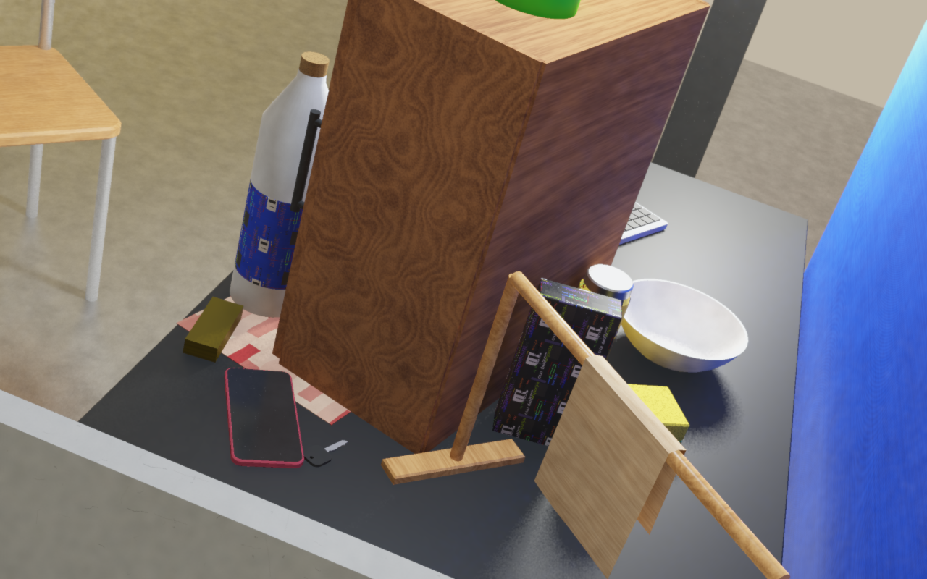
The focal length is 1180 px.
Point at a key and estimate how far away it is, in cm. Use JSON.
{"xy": [321, 454], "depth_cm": 120.6}
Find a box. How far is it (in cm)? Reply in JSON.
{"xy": [551, 362], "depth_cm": 126.2}
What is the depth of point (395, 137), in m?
1.13
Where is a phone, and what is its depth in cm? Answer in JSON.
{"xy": [262, 419], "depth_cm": 121.9}
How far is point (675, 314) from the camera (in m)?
1.60
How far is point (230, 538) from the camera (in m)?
0.56
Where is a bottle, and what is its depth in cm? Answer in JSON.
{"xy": [276, 192], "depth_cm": 130.1}
